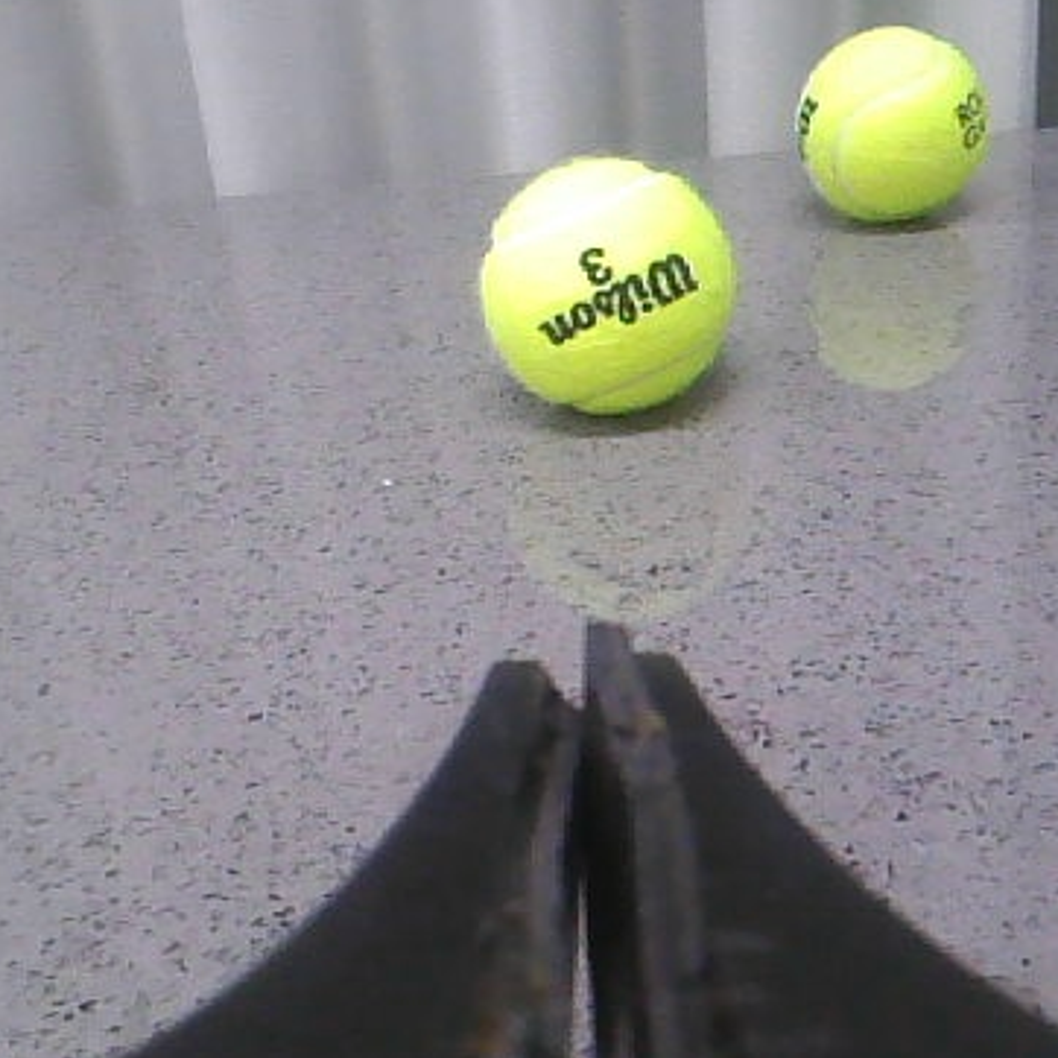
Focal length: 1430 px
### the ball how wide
approx. 6.8cm

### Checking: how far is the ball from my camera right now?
approx. 35.9cm

